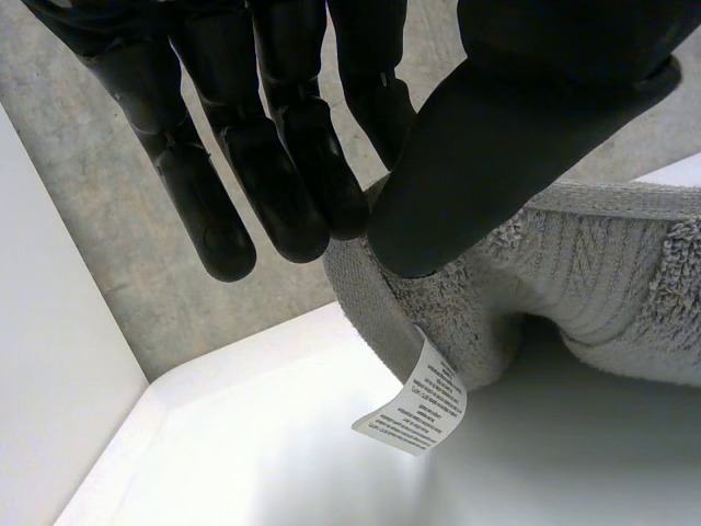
<question>Where along the depth axis is pixel (58, 414), counting from the camera?
A. 0.212 m B. 0.107 m C. 0.418 m</question>
<answer>C</answer>
<question>Report the depth value at pixel (98, 227).
A. 1.132 m B. 2.205 m C. 4.297 m D. 0.581 m</question>
<answer>D</answer>
<question>How much extra distance from the camera does pixel (127, 381) have compared with pixel (230, 432)?
A. 0.087 m B. 0.147 m</question>
<answer>B</answer>
<question>What is the depth value of pixel (250, 207)?
A. 0.602 m B. 0.238 m C. 0.379 m D. 0.958 m</question>
<answer>A</answer>
